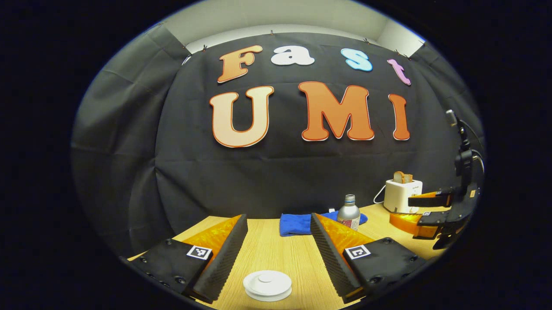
the spot at (361, 134) camera depth: 54.9 centimeters.
the spot at (206, 184) z distance from camera: 59.5 centimeters.
the spot at (373, 84) z-depth: 54.2 centimeters.
the spot at (379, 90) z-depth: 53.8 centimeters.
the spot at (299, 197) distance from lens: 59.5 centimeters.
